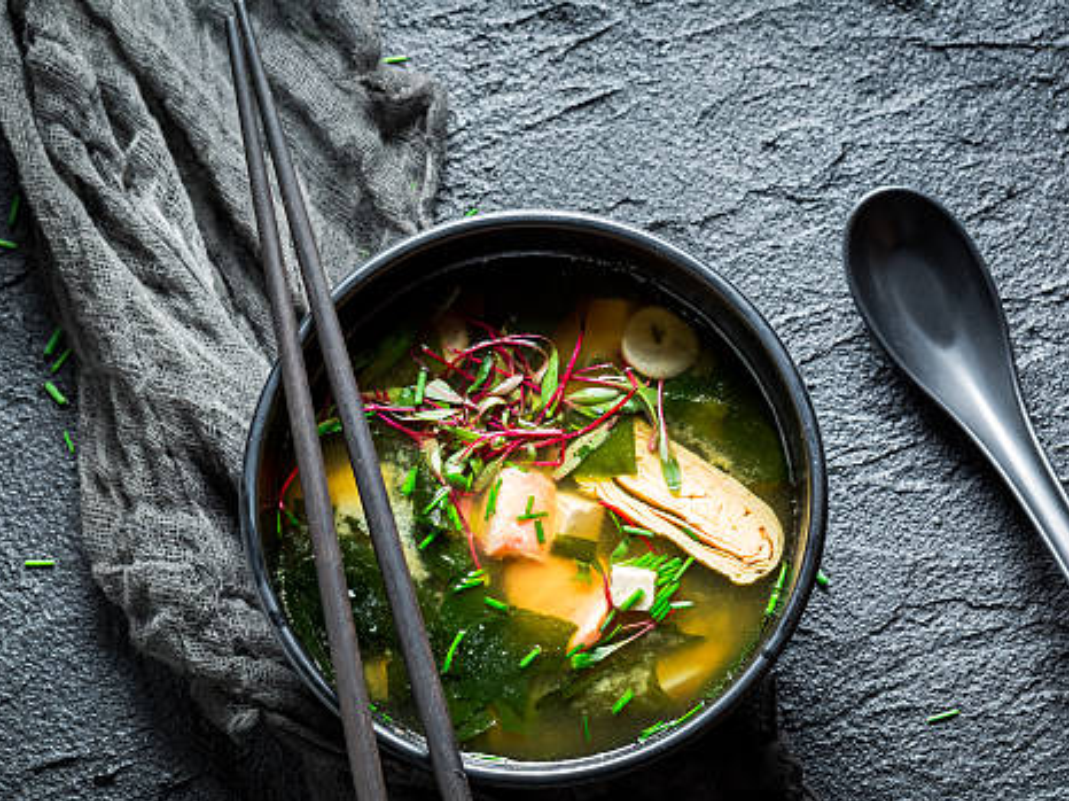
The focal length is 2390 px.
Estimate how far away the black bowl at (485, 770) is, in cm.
59.0
